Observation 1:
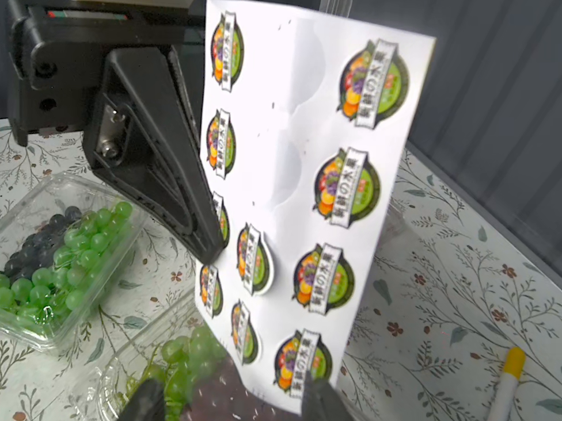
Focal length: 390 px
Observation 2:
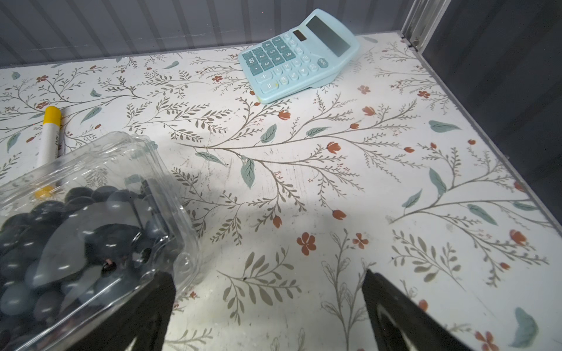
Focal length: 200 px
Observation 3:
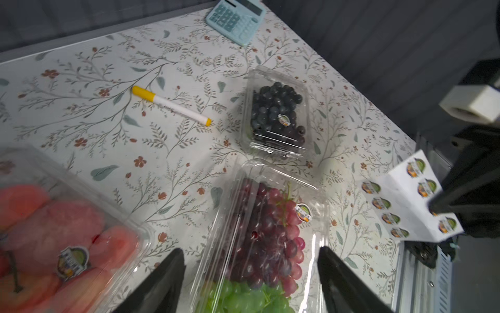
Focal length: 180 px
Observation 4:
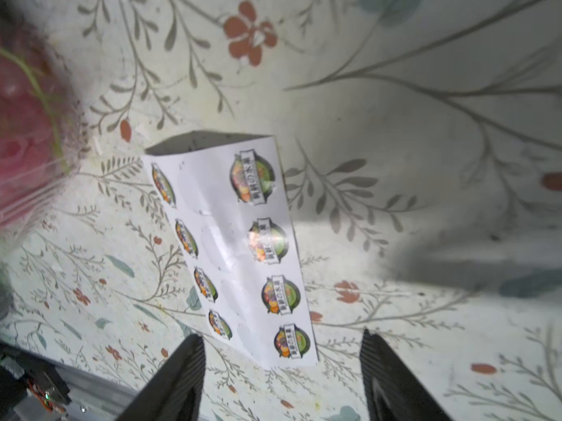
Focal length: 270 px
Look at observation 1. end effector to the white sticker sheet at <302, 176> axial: 4 cm
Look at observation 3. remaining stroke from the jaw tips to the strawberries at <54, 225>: 6 cm
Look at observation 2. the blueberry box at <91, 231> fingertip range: 11 cm
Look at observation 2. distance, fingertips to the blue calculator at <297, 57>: 27 cm
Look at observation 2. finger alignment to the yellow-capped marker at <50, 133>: left 27 cm, up 2 cm
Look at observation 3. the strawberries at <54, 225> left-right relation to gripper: left
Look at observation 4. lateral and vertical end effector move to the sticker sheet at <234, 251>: left 3 cm, up 0 cm
